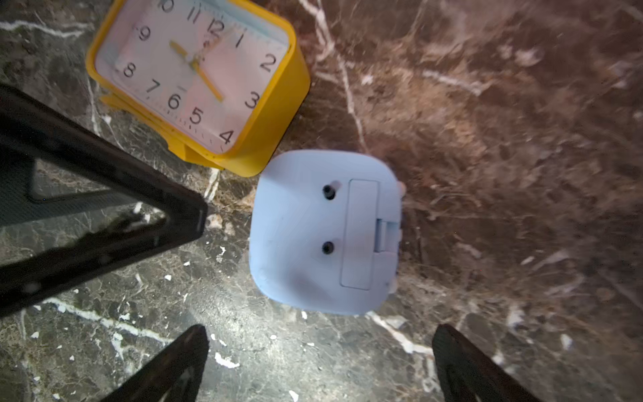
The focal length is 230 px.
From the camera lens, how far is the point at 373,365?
0.520 feet

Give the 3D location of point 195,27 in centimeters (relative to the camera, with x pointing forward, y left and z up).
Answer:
(16.7, 9.2, 12.4)

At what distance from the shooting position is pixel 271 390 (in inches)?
6.62

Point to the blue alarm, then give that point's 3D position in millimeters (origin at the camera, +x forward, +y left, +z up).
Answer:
(323, 232), at (127, -3, -14)

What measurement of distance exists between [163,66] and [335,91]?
0.429 feet

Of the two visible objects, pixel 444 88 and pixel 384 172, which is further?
pixel 444 88

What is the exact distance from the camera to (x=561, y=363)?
0.14 meters

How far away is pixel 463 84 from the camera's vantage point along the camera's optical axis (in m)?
0.16

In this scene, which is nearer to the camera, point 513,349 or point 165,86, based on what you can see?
point 513,349

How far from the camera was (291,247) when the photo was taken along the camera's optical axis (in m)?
0.13

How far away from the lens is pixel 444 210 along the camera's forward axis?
0.16 m

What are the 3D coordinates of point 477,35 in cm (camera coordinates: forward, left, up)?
(16.4, -11.5, 11.6)

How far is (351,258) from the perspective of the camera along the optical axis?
0.409 feet

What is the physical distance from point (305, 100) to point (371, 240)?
11.8cm

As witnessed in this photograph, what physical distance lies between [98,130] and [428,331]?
322mm

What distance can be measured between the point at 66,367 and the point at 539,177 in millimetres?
402

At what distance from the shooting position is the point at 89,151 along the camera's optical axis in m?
0.06
